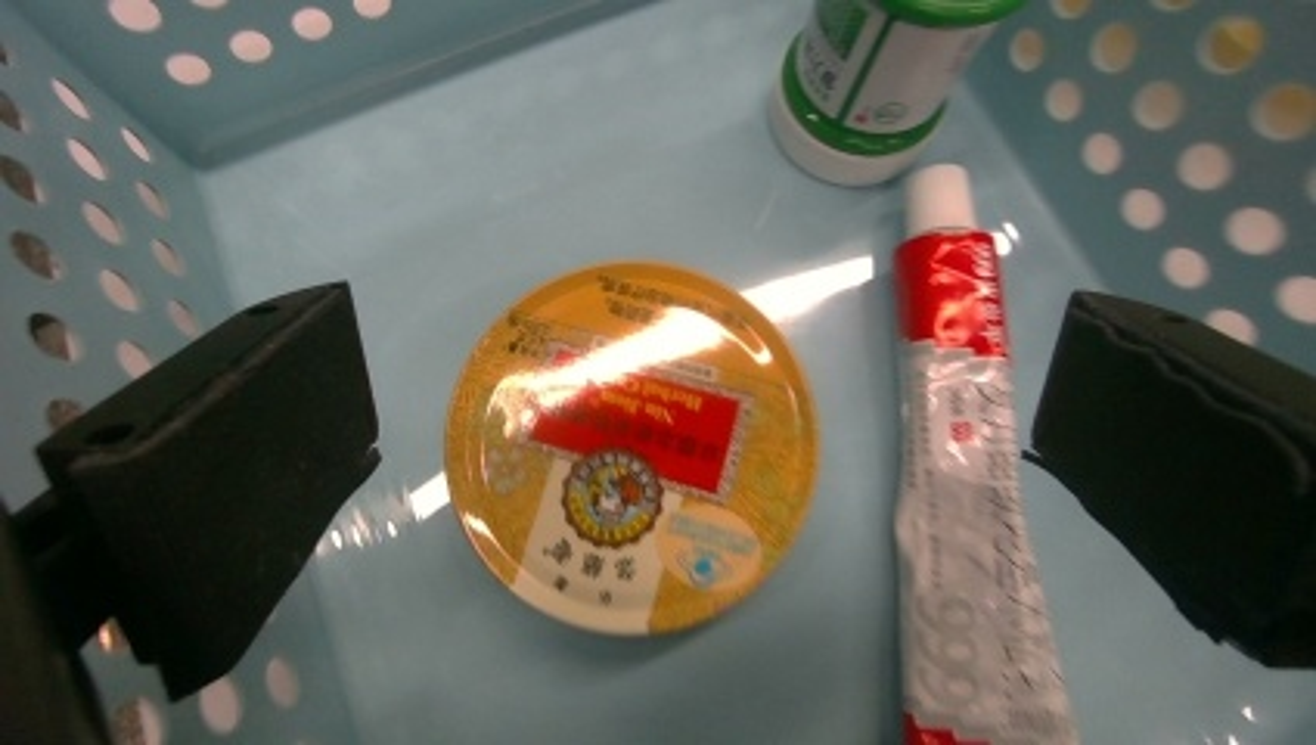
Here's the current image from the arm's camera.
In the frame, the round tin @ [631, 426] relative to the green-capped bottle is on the left.
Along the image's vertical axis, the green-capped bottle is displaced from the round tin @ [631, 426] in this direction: up.
